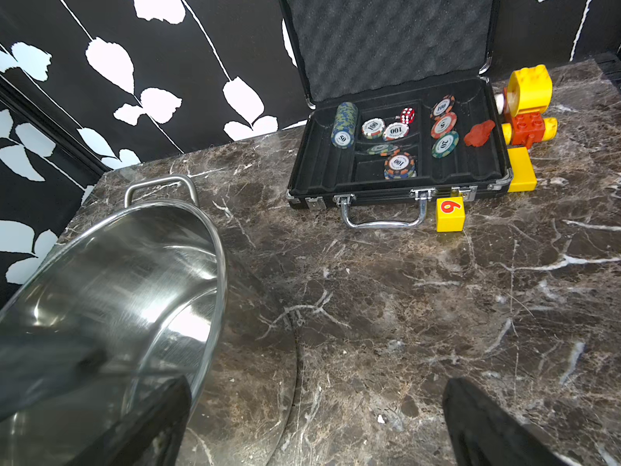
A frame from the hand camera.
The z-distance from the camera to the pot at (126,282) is 0.309 m.
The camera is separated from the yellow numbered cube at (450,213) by 0.293 m.
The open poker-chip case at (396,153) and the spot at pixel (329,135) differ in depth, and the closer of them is the open poker-chip case at (396,153).
